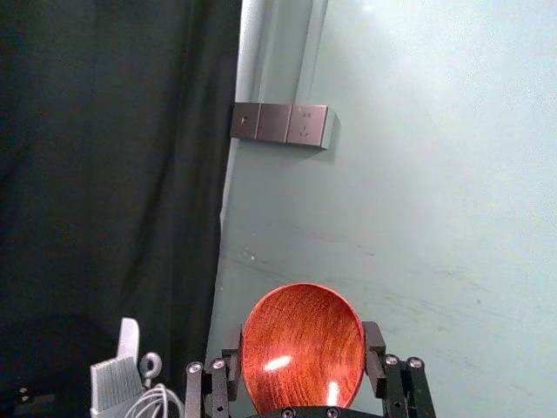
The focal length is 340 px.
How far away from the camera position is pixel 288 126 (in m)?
0.765

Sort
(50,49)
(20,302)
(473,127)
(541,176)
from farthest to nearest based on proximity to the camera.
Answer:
1. (20,302)
2. (50,49)
3. (473,127)
4. (541,176)

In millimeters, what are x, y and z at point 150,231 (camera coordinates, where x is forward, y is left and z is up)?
(845, 313, -52)

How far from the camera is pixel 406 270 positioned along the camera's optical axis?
66.3cm

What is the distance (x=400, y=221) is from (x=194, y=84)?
569mm

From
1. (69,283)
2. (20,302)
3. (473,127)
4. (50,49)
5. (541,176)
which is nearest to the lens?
(541,176)

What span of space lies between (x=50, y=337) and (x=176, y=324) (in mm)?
298

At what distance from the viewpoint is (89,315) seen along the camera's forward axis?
0.793 meters

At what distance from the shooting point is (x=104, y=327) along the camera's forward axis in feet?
2.663

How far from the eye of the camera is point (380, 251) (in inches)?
27.26

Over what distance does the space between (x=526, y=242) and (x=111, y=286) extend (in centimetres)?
85.5

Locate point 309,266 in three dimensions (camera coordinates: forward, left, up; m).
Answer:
(0.783, -0.072, -0.128)

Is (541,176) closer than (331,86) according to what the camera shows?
Yes

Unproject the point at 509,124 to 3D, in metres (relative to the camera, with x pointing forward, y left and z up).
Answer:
(0.568, -0.387, 0.142)

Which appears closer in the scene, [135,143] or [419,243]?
[419,243]

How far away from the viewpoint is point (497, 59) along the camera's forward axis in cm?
57.6

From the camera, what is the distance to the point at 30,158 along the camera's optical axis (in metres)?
0.649

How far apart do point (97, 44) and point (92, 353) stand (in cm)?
61.2

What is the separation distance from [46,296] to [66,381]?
23.4cm

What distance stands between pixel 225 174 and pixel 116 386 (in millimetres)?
698

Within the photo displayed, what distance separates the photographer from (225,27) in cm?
82.8

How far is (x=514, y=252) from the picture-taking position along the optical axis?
56.5 centimetres

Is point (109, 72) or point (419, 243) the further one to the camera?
point (109, 72)
